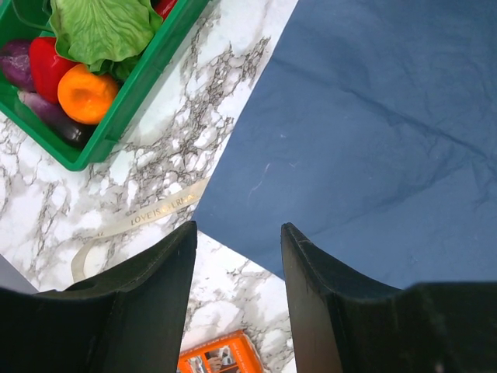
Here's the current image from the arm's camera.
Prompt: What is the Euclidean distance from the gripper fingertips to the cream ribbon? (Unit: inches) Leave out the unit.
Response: 12.4

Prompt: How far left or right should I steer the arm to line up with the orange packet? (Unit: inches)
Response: 0.9 to the left

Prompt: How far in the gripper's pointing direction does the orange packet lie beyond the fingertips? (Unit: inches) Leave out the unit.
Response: 0.6

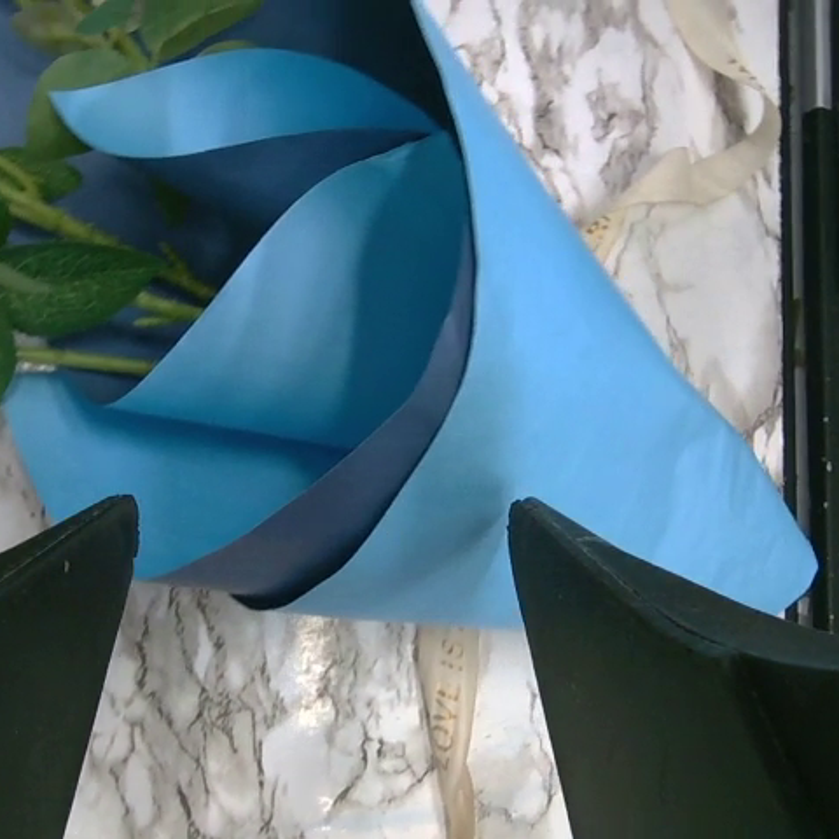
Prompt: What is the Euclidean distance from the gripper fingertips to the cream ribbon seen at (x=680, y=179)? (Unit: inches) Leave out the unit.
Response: 10.8

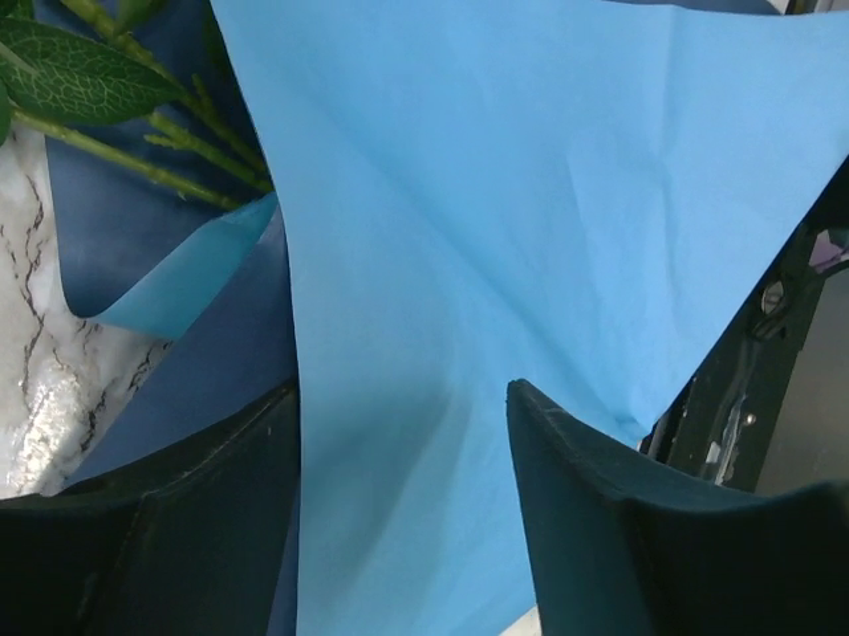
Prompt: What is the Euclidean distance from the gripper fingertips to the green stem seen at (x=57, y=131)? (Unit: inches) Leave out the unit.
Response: 5.4

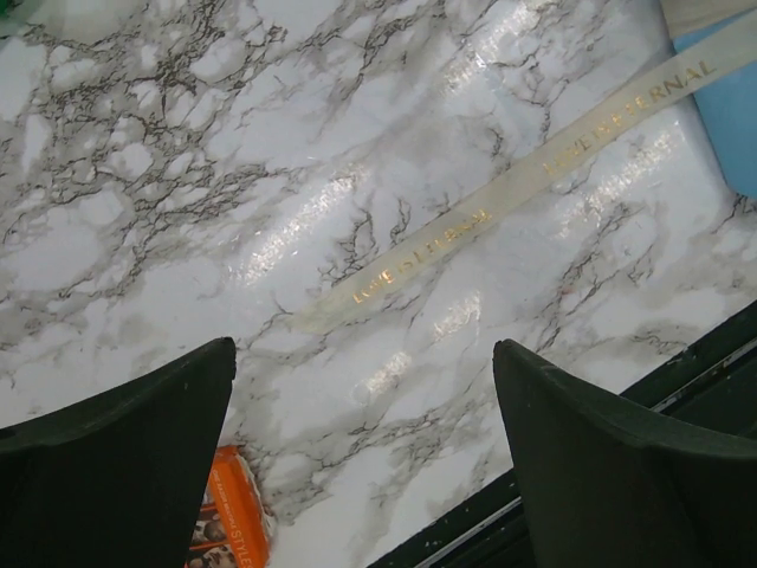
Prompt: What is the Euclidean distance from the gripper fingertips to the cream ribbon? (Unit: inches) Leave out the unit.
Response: 12.2

